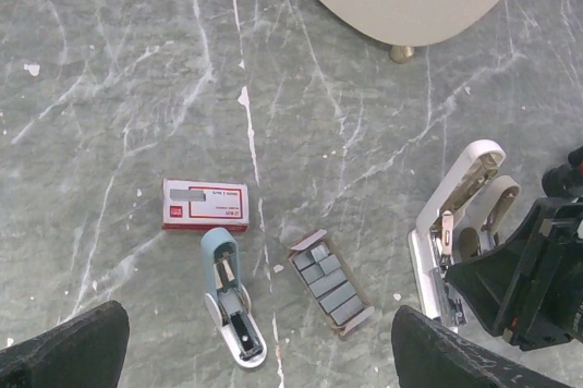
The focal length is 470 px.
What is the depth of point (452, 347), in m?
0.106
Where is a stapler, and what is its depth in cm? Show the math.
Location: (228, 303)
Edges: (206, 306), (247, 294)
Size in the image = √((247 - 206)² + (306 - 294)²) = 43 px
True size ≈ 3.2 cm
Depth = focal length · true size / size in the image = 470 · 3.2 / 43 = 35.0 cm
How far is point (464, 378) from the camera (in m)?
0.093
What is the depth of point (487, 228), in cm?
44.2
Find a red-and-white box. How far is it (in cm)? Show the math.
Location: (202, 205)
Edges: (163, 203), (249, 207)
Size in the image = √((249 - 163)² + (207 - 203)²) = 86 px
True size ≈ 6.8 cm
Depth = focal length · true size / size in the image = 470 · 6.8 / 86 = 37.2 cm
